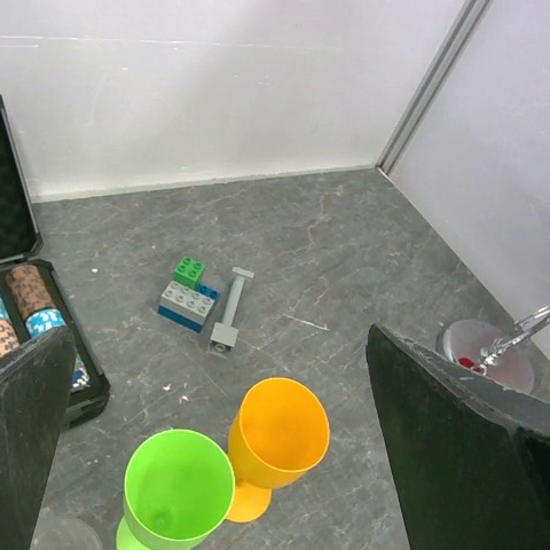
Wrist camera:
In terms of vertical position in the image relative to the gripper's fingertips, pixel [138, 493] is further down.
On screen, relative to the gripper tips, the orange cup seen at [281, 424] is lower.
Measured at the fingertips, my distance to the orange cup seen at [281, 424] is 357 mm.
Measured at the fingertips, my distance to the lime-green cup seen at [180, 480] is 333 mm.
